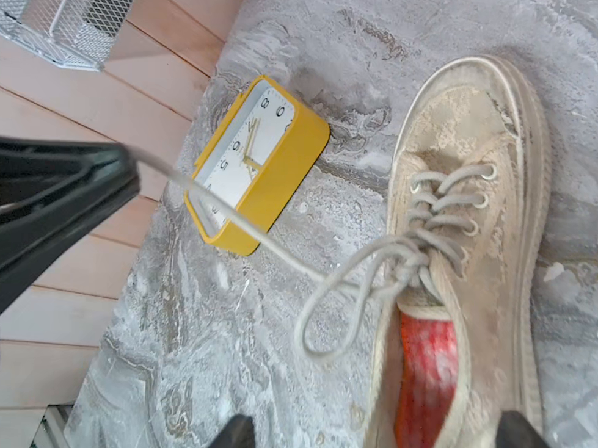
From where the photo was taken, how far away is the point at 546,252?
0.217 metres

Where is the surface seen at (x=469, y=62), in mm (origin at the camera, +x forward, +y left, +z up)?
(231, -104, 92)

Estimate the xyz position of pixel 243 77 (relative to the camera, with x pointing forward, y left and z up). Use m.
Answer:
(0.526, 0.064, 0.171)

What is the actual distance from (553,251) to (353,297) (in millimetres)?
146

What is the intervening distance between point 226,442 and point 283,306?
27.3 cm

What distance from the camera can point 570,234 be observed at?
0.690 feet

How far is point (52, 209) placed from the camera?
0.478 feet

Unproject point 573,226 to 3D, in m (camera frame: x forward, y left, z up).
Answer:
(0.211, -0.158, -0.001)

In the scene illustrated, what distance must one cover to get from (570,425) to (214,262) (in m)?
0.346

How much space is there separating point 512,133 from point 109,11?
409 mm

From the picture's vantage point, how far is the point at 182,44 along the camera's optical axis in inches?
22.90

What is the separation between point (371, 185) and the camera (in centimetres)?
32.9

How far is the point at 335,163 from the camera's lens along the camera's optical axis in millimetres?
365

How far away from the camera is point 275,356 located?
0.352 metres

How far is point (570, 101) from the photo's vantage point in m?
0.229

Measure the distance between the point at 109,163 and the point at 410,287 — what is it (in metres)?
0.134

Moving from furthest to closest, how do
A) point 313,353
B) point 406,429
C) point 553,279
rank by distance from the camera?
point 313,353, point 553,279, point 406,429

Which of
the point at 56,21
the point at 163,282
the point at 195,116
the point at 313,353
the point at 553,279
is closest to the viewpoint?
the point at 553,279

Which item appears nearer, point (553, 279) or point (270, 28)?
point (553, 279)

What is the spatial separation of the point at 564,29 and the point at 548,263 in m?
0.152

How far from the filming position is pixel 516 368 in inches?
7.20

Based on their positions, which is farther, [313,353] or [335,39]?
[335,39]

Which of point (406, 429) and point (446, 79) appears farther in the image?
point (446, 79)
